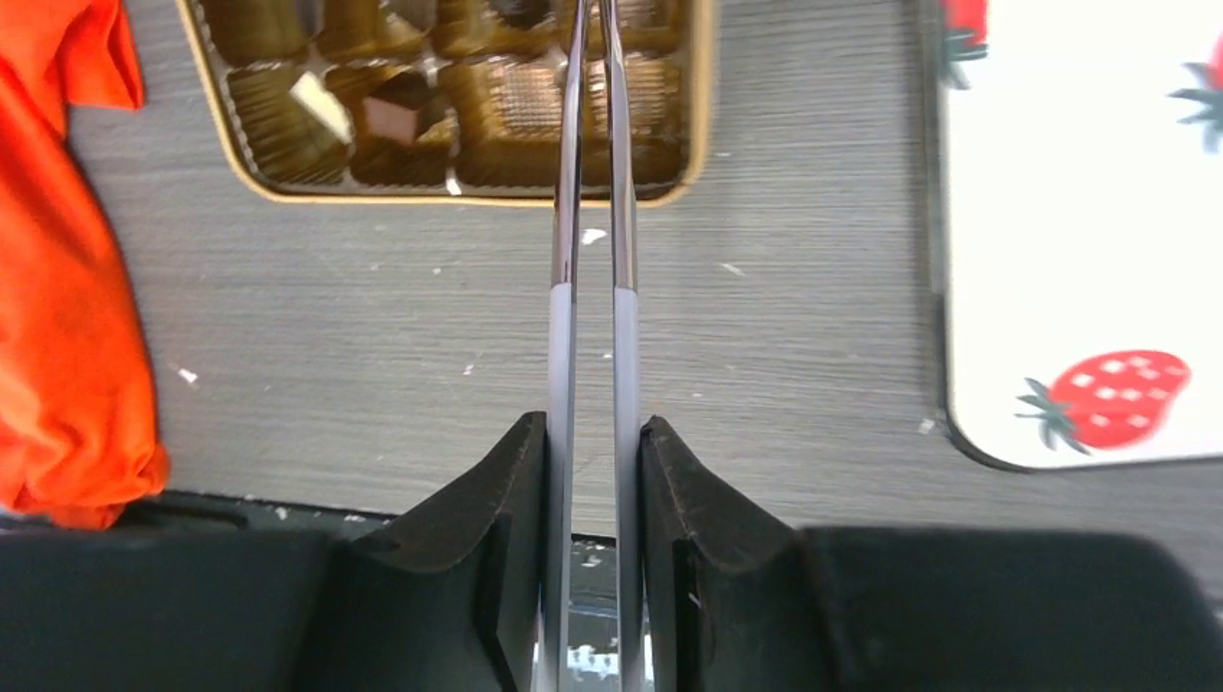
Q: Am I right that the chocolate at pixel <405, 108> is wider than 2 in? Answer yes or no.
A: No.
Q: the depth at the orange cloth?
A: It's 14.9 in away.
